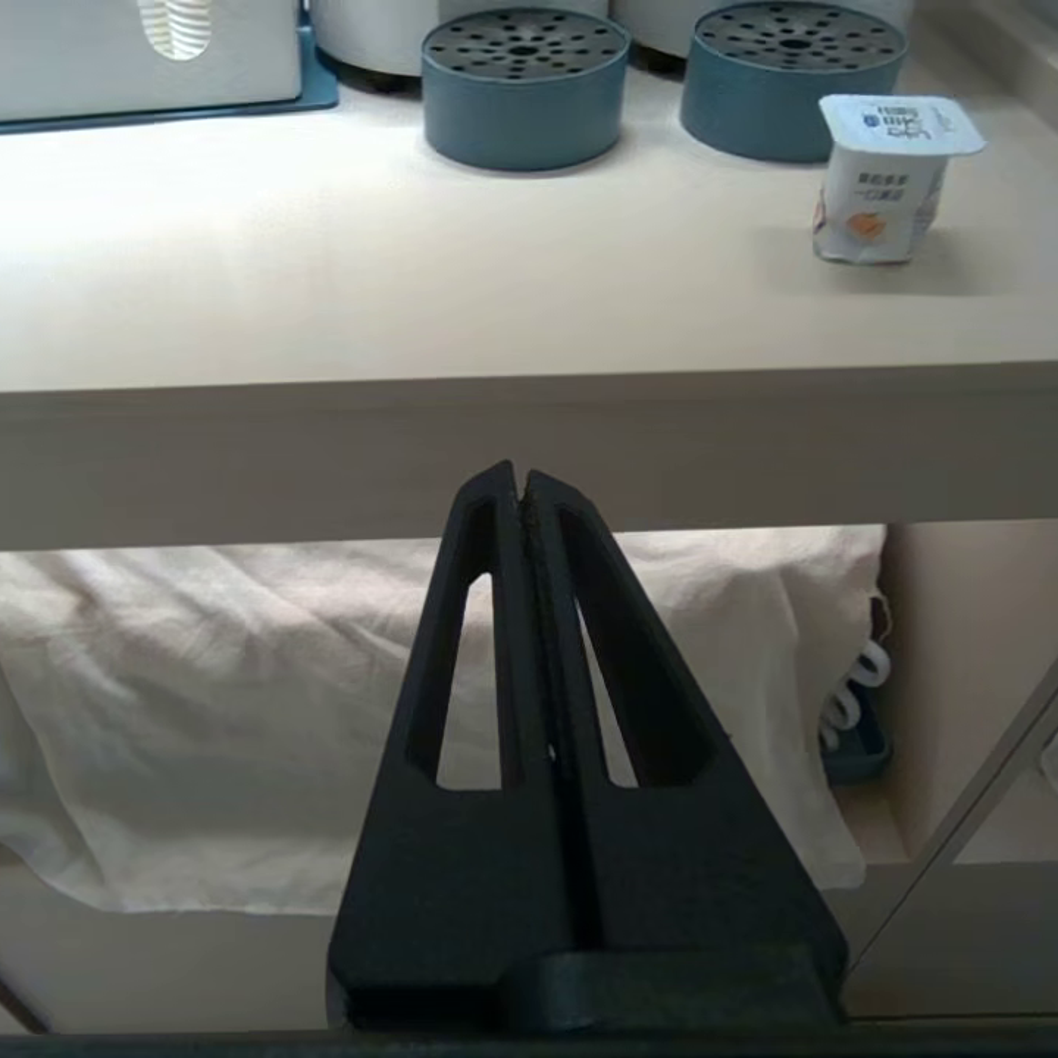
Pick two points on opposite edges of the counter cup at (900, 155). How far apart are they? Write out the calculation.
Physical size ≈ 7.4 cm
Edges: (895, 264), (903, 96)
Size in the image = √((903 − 895)² + (264 − 96)²) = 168 px
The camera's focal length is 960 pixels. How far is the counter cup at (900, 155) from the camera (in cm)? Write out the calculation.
Depth = focal length × physical size ÷ size in the image = 960 × 7.4 ÷ 168 = 42.3 cm
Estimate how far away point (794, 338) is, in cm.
41.8
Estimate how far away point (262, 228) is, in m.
0.503
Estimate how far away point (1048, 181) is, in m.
0.519
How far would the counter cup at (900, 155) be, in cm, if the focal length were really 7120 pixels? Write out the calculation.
Depth = focal length × physical size ÷ size in the image = 7120 × 7.4 ÷ 168 = 313.6 cm
